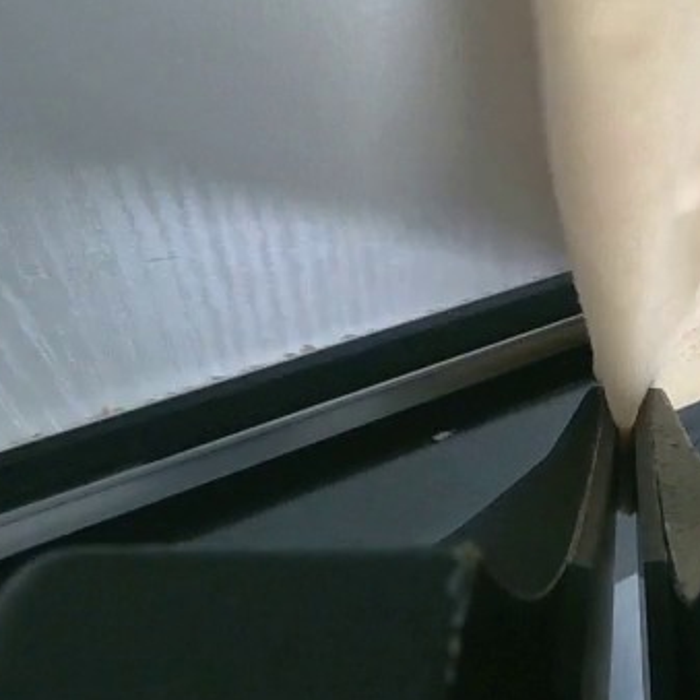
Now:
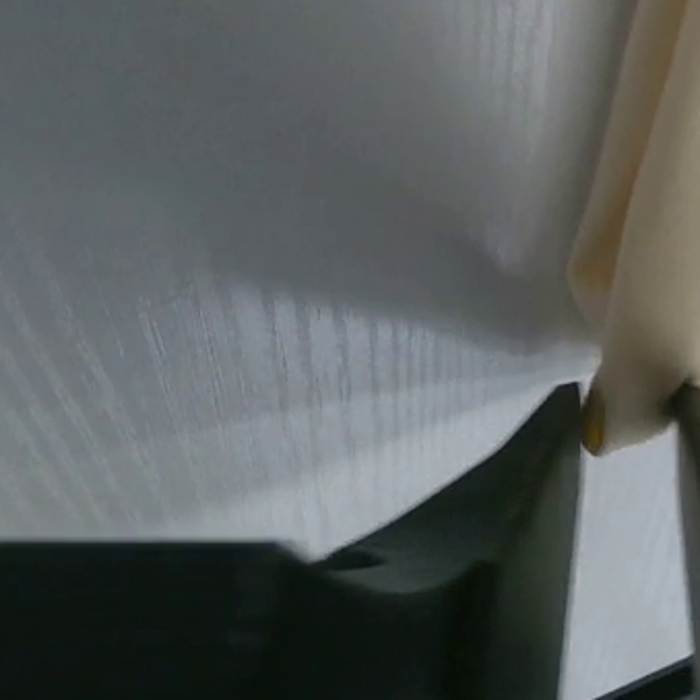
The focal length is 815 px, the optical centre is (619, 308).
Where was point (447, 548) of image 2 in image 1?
on the gripper
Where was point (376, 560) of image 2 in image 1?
on the gripper
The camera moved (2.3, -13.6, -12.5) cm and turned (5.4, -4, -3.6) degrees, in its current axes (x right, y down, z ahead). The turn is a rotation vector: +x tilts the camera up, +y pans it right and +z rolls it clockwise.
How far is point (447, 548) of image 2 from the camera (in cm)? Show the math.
In image 1: it moves with the camera, so can't triangulate
Estimated depth ≈ 7.5 cm
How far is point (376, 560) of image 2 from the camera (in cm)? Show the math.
In image 1: it moves with the camera, so can't triangulate
Estimated depth ≈ 7.1 cm
